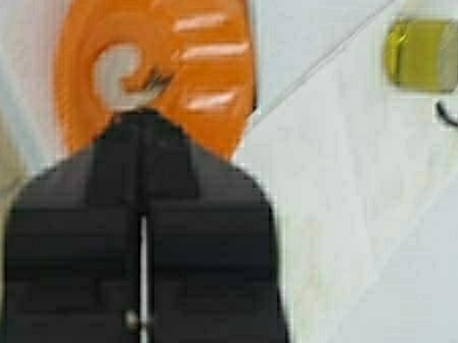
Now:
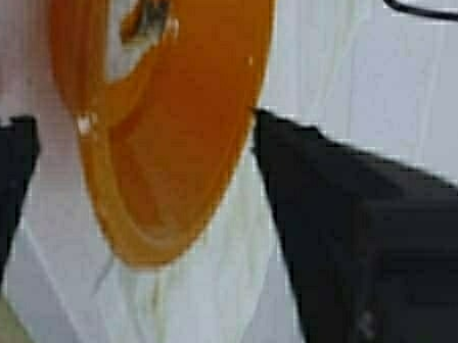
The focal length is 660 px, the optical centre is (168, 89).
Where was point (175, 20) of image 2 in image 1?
[171, 83]
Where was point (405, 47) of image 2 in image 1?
out of view
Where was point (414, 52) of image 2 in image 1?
out of view
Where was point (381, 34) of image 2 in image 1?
out of view
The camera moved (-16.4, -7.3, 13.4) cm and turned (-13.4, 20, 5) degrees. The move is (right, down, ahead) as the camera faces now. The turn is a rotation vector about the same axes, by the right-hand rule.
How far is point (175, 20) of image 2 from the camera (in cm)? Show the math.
In image 1: (171, 83)
Lens distortion: small
Corrected for the turn = (171, 83) rotated by (13.4, -20, -5) degrees = (-81, -71)
Parallax in x = -81 - 175 = -256 px
Pixels from centre = -81 - 168 = -249 px
Depth = (focal length * move right - pixels from centre * move ahead) / parallax = (660 * (-16.4) - (-249) * 13.4) / (-256) = (-10824 - (-3336.6)) / (-256) = -7487.4 / (-256) = 29.2 cm
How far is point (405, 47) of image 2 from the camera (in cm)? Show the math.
In image 1: out of view, so can't triangulate
Depth ≈ 86.8 cm
